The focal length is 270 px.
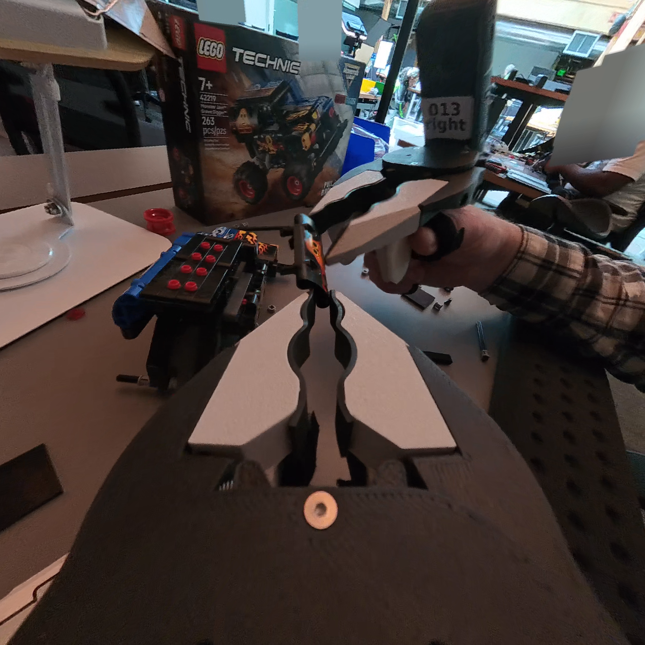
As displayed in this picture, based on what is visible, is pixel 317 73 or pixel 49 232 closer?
pixel 49 232

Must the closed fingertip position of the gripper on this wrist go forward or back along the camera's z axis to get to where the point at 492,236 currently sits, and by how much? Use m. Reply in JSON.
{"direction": "forward", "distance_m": 0.080}

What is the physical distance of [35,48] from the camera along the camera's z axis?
0.169m

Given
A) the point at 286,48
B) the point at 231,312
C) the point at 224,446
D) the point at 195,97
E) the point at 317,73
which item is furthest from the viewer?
the point at 317,73

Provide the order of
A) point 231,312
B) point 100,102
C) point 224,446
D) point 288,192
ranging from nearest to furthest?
point 224,446
point 231,312
point 288,192
point 100,102

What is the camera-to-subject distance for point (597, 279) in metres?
0.235

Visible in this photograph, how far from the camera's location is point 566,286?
0.240 meters

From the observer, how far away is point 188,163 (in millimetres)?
313

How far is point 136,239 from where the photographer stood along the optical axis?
0.978 ft

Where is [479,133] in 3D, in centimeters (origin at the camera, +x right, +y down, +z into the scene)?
(11.7, -14.1, 20.2)

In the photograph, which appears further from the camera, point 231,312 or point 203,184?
point 203,184

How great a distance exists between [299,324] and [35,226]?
1.131 ft

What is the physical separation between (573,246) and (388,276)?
0.635 ft

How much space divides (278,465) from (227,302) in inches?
4.18

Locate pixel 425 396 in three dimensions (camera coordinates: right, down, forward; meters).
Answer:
(0.029, 0.021, 0.076)

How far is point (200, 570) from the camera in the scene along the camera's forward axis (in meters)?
0.042

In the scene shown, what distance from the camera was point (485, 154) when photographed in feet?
5.632

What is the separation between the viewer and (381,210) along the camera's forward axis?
6.37 inches

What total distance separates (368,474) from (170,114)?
0.397 metres

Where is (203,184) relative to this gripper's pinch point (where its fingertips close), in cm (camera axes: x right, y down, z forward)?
(-14.1, -14.7, 16.7)

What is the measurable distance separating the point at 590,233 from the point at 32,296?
2.268 ft

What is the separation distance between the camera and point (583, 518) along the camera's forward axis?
6.50 inches

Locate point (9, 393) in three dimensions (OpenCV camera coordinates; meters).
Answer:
(-0.195, 0.044, 0.169)

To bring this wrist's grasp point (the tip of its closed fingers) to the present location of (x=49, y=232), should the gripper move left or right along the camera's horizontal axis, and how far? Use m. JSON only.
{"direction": "left", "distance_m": 0.274}

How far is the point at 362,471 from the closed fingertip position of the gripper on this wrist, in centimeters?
11.9

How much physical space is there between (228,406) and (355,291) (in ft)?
0.856

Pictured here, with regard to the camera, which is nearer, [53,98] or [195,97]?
[53,98]
